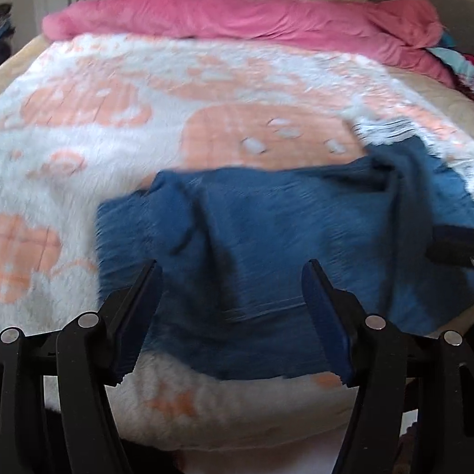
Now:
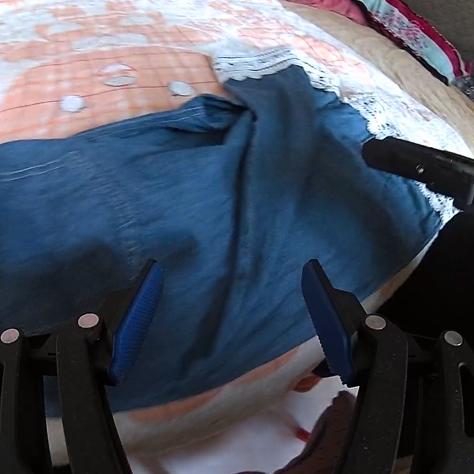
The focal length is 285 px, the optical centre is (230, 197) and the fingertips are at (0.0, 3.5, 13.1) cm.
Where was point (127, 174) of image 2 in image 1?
[336, 204]
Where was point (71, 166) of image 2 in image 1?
[295, 193]
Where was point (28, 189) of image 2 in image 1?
[260, 204]
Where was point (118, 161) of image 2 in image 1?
[328, 194]
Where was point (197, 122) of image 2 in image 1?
[365, 175]
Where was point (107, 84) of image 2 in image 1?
[278, 134]
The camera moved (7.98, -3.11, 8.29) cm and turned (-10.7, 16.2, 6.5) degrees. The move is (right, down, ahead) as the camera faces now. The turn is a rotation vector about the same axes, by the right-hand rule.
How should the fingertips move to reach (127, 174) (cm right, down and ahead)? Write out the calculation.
Match in image 1: (336, 204)
Lens distortion: too large to triangulate
Depth ≈ 16.3 cm
Right of the camera ≈ -6.2 cm
Down from the camera ≈ -1.4 cm
Offset = (right, down, depth) − fingertips = (-6.2, -1.4, 16.3) − (0.0, 3.5, 13.1) = (-6.2, -4.9, 3.2) cm
If I closed now, would that point be between the fingertips? no
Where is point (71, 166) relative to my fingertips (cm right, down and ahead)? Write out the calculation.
Match in image 1: (295, 193)
Lens distortion: too large to triangulate
Depth ≈ 15.8 cm
Right of the camera ≈ -10.0 cm
Down from the camera ≈ -1.9 cm
Offset = (right, down, depth) − fingertips = (-10.0, -1.9, 15.8) − (0.0, 3.5, 13.1) = (-10.0, -5.4, 2.7) cm
If I closed now, would that point be between the fingertips? no
